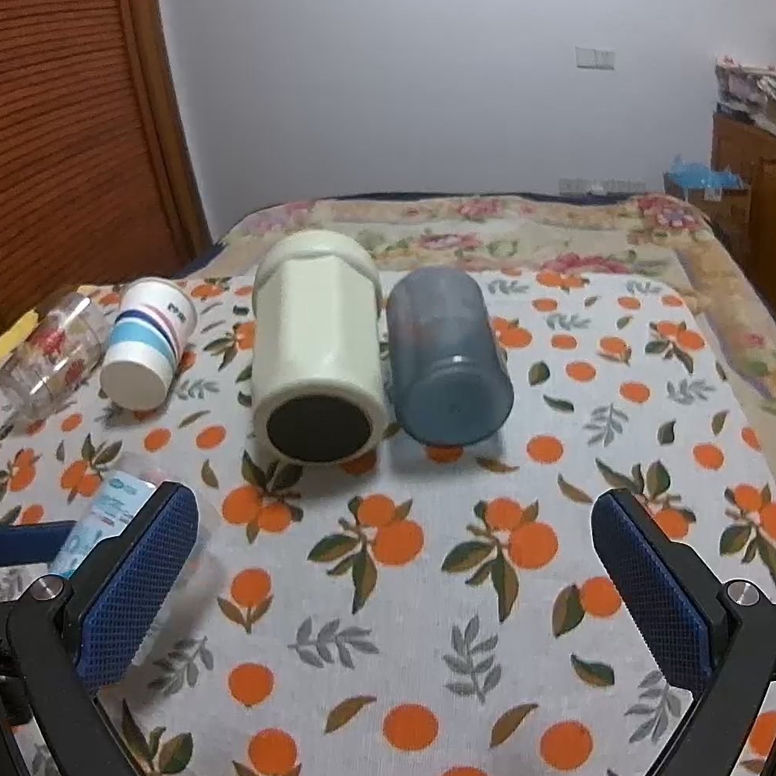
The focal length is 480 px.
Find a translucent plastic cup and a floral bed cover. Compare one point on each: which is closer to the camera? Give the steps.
Translucent plastic cup: at (453, 393), depth: about 23.9 cm
Floral bed cover: at (297, 700), depth: about 15.6 cm
Compare the depths: 15.6 < 23.9
Closer: floral bed cover
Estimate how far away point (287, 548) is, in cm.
22.1
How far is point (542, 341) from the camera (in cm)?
33.8
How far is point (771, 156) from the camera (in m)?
1.249
